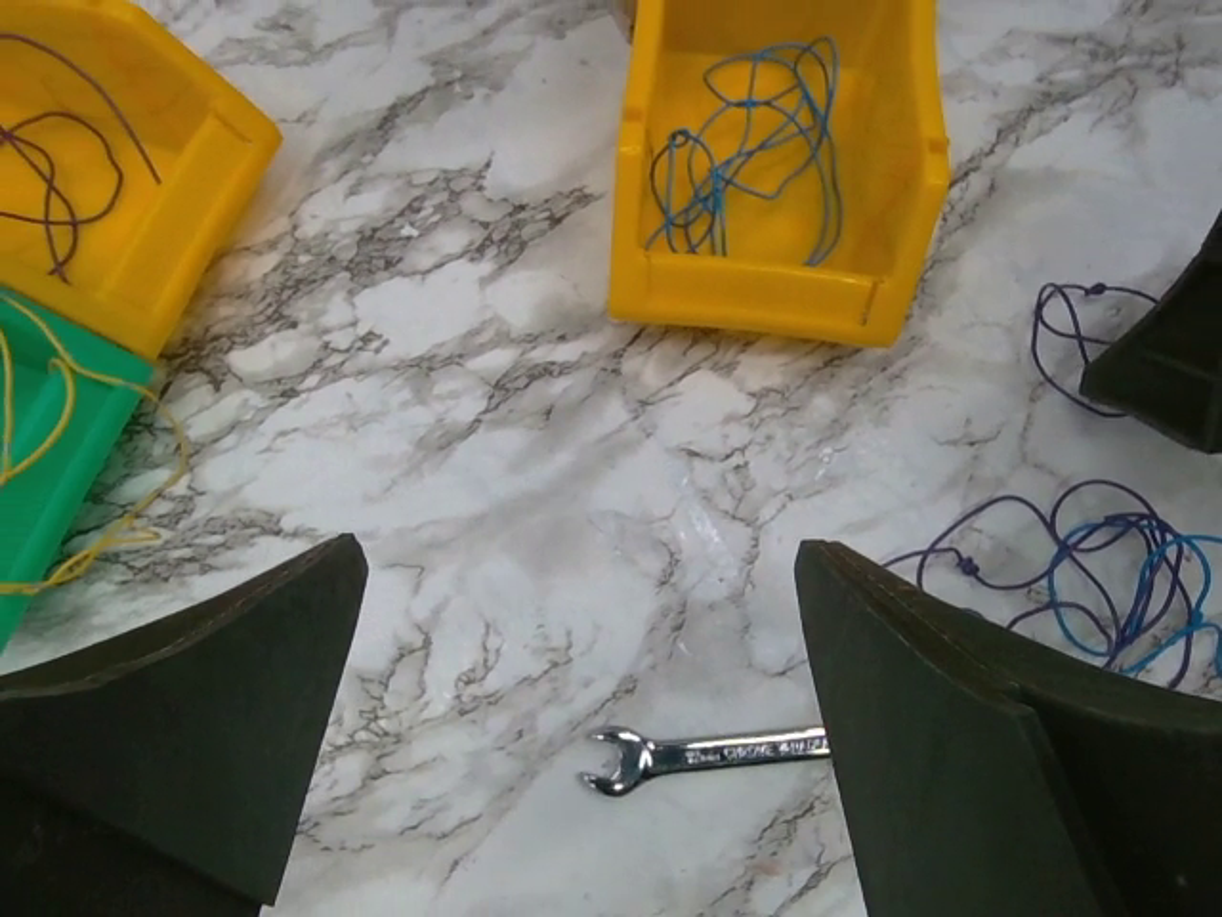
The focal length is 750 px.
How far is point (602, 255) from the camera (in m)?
0.35
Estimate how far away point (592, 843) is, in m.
0.27
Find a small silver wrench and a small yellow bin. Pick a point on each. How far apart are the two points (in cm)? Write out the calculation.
Small silver wrench: pixel (646, 759), depth ≈ 27.9 cm
Small yellow bin: pixel (850, 300), depth ≈ 29.8 cm
Offset across the image ≈ 19.4 cm
Depth offset = 29.8 - 27.9 = 1.9 cm
Distance = √(offset across the image² + depth offset²) = √(19.4² + 1.9²) = 19.5 cm
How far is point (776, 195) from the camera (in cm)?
34.8
